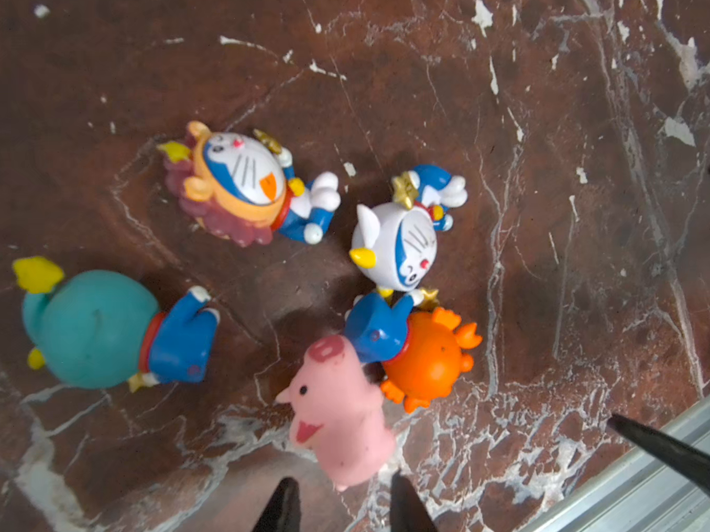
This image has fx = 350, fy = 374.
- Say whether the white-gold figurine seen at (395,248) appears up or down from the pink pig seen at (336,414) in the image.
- up
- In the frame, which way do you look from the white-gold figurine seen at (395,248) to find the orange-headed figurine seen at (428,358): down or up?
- down
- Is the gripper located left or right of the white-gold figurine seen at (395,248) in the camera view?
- left
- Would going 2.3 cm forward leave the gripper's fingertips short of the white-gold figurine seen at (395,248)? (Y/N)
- Y
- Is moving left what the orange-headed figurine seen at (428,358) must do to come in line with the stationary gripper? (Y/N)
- Y
